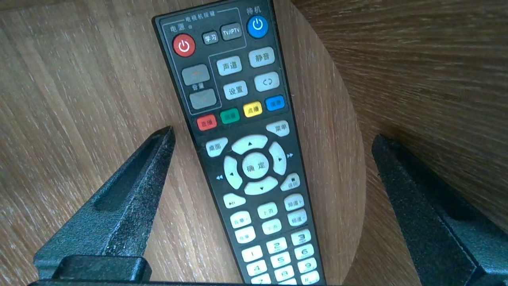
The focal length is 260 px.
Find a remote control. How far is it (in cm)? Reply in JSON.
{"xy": [219, 41], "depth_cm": 10.9}
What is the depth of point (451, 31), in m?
0.064
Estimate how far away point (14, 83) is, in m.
0.113
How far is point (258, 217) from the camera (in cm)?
14.3
